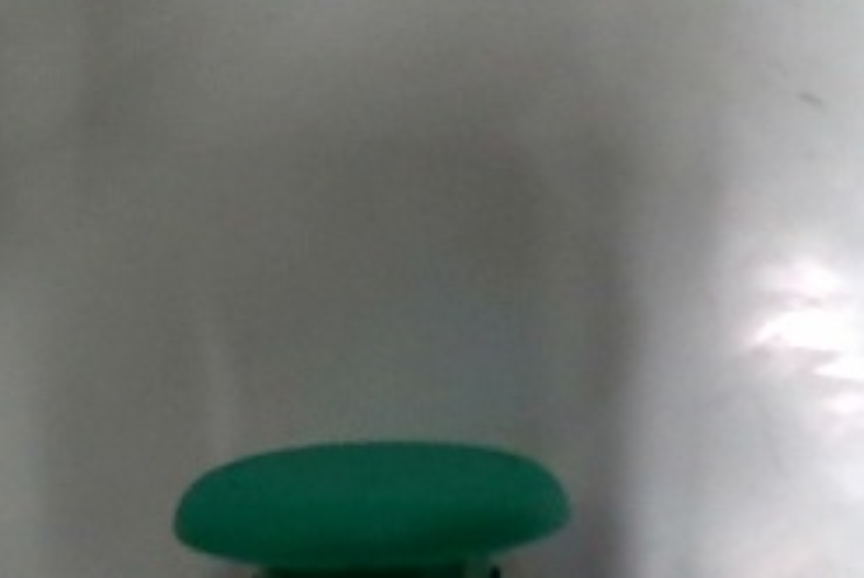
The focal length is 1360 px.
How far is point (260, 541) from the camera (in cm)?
13.9
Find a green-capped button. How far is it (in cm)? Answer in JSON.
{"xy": [358, 530], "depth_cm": 13.9}
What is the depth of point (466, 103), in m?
0.159
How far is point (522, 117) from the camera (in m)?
0.160
